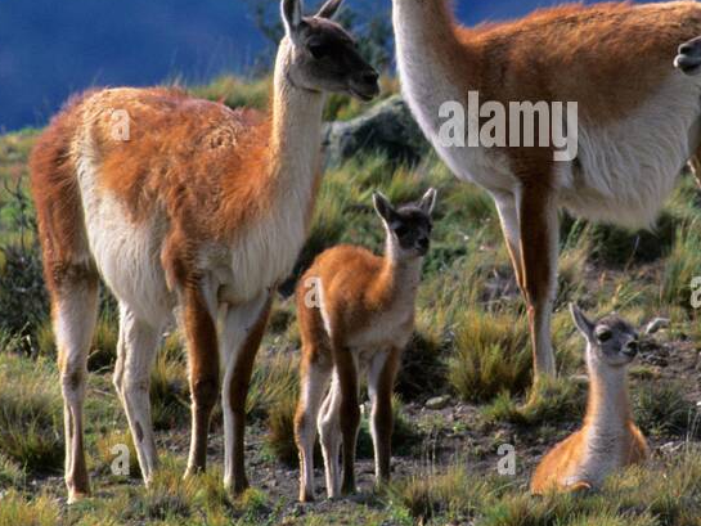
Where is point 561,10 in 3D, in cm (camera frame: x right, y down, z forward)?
(133, -159, 1279)

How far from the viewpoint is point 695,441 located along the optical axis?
11.4 metres

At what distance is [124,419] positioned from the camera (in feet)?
39.6

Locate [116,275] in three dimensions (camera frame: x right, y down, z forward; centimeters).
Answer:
(-120, 6, 1068)

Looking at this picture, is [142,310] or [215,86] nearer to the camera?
[142,310]

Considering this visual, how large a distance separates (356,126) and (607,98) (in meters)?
4.55

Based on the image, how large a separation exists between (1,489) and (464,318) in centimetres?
320

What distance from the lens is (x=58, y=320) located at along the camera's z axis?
1111 centimetres

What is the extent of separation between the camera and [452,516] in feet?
32.4

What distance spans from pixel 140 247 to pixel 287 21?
4.51 feet

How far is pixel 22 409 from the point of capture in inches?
468

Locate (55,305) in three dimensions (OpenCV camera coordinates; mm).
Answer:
(-1574, 225, 11131)

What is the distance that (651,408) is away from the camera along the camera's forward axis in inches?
462

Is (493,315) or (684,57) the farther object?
(493,315)

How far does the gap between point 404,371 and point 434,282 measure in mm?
1428

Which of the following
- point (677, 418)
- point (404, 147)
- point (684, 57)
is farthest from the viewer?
point (404, 147)

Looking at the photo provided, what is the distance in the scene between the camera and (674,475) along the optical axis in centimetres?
1012

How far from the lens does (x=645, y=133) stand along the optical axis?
12.2 m

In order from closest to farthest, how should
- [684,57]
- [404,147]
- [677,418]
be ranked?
[684,57]
[677,418]
[404,147]

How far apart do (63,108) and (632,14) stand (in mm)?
3559

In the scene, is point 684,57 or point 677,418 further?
point 677,418

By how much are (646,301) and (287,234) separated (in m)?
4.36

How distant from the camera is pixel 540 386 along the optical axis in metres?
11.9
